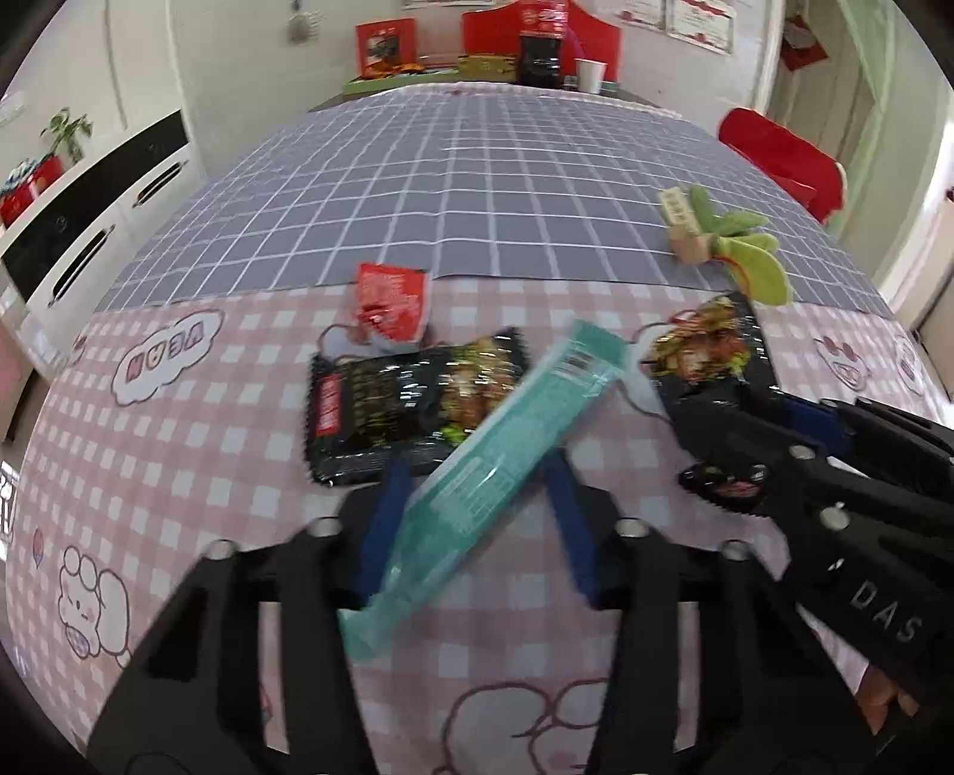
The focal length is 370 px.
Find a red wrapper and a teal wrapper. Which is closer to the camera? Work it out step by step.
Red wrapper: at (391, 304), depth ≈ 15.7 cm
Teal wrapper: at (507, 453), depth ≈ 12.2 cm
Comparison: 12.2 < 15.7
Closer: teal wrapper
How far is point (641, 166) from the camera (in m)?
0.33
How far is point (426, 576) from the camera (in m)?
0.10
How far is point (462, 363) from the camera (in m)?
0.15
